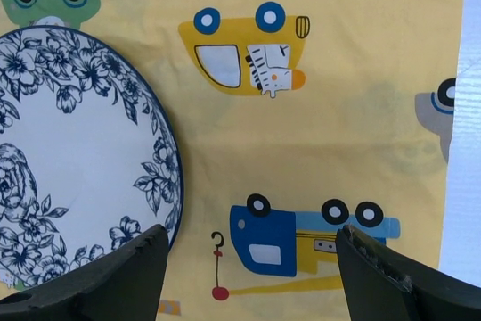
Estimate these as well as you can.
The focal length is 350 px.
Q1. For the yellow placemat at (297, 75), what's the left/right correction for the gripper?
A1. Maybe 3 centimeters right.

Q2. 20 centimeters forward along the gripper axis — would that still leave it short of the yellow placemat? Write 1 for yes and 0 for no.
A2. 0

